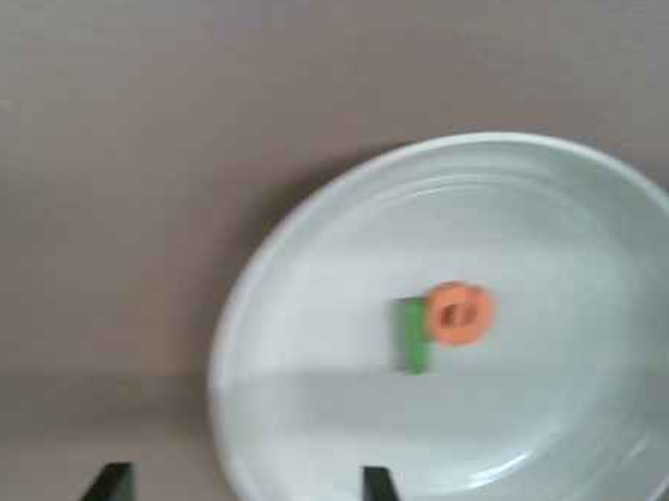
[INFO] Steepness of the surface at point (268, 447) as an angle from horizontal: 30°
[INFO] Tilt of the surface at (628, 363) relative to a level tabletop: 21°
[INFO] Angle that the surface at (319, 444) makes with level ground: 9°
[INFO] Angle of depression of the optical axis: 75°
